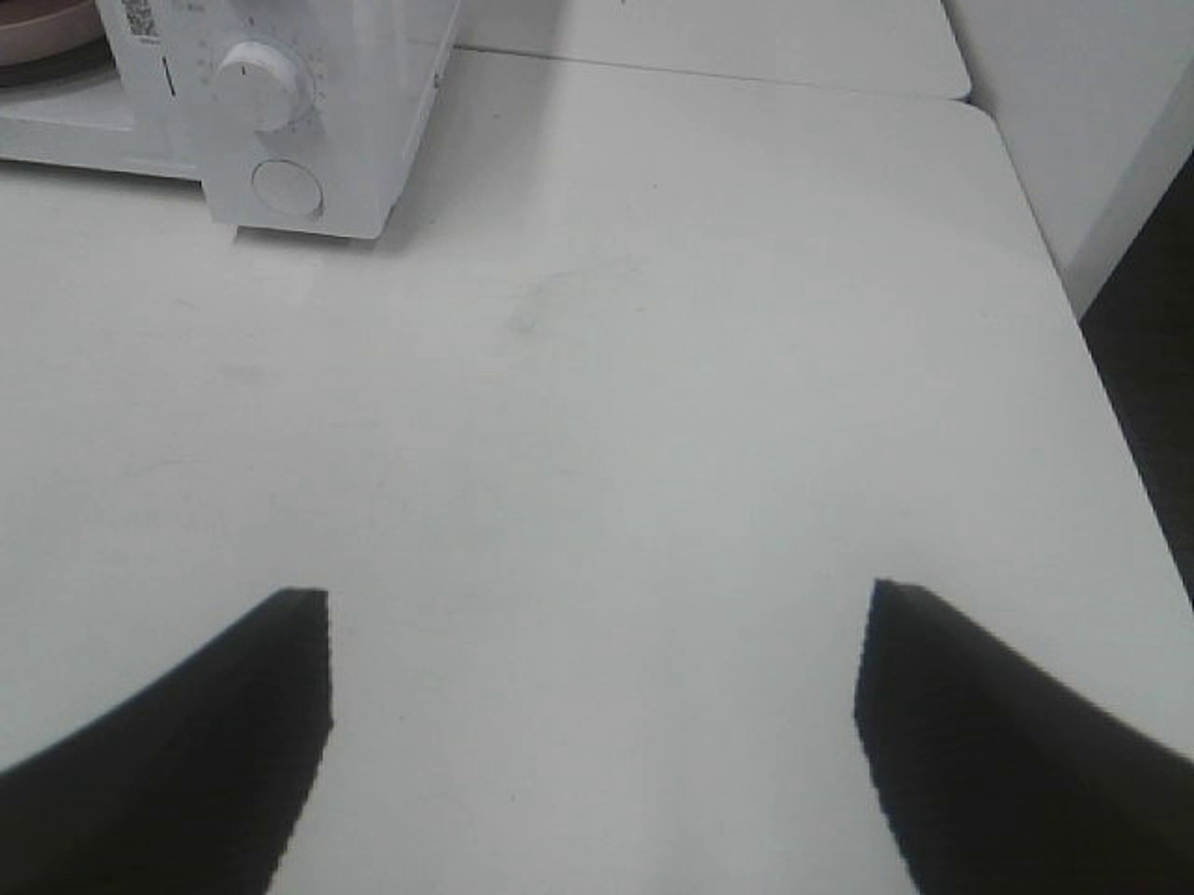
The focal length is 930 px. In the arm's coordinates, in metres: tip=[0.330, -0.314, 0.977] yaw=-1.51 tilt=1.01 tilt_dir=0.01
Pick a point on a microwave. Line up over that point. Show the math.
Microwave: at (284, 103)
Spot straight below the gripper: below the picture
Gap right in the picture ≈ -0.127 m
Gap up in the picture ≈ 0.332 m
Picture right, in the arm's axes = (cos(yaw), sin(yaw)) = (cos(-1.51), sin(-1.51)) = (0.061, -0.998)
Picture up, in the arm's axes = (-sin(yaw), cos(yaw)) = (0.998, 0.061)
Move = gap right × picture right + gap up × picture up = -0.127 × (0.061, -0.998) + 0.332 × (0.998, 0.061) = (0.324, 0.147) m
Goal = tip + move = (0.330, -0.314) + (0.324, 0.147) = (0.654, -0.167) m
Distance to move = √(0.324² + 0.147²) = 0.356 m
Already lined up (within 0.02 m)? 0.356 ≥ 0.02, so no
